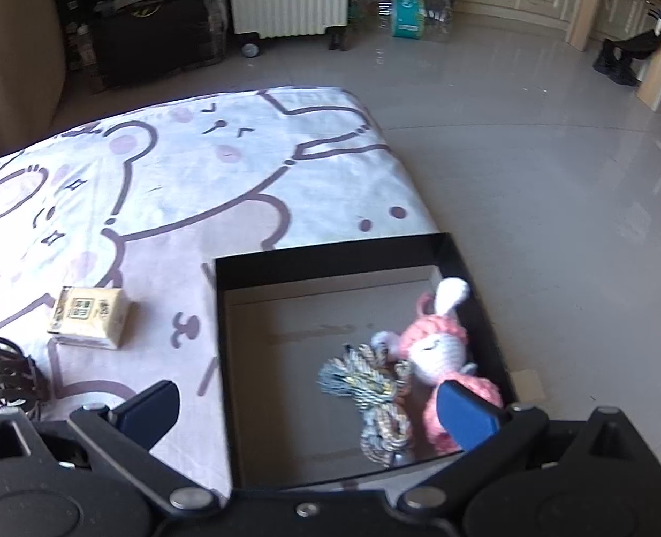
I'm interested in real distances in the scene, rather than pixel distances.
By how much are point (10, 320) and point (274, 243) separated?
1.024 feet

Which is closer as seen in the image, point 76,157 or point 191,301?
point 191,301

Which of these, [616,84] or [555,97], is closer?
[555,97]

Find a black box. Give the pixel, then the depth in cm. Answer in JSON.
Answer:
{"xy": [330, 262], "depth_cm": 33.3}

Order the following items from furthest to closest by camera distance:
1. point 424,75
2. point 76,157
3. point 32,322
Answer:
point 424,75 → point 76,157 → point 32,322

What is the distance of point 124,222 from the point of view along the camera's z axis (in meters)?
0.418

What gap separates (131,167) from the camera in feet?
1.584

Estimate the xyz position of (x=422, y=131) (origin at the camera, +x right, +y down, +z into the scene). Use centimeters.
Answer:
(21.0, -31.0, 85.1)

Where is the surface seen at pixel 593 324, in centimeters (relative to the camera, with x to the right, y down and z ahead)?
(44.4, 8.8, 56.1)

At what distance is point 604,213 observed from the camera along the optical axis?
2.395 ft

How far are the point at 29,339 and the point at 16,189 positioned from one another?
0.303 metres

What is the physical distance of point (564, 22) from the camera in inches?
63.90

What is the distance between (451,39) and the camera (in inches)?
49.90

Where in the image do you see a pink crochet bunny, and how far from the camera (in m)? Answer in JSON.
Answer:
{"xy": [441, 348], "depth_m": 0.282}

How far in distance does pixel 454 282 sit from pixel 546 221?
520 mm

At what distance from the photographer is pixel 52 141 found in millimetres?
526

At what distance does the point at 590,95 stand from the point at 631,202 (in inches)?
24.63

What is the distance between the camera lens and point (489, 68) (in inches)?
44.49

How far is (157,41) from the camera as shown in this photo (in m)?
0.917
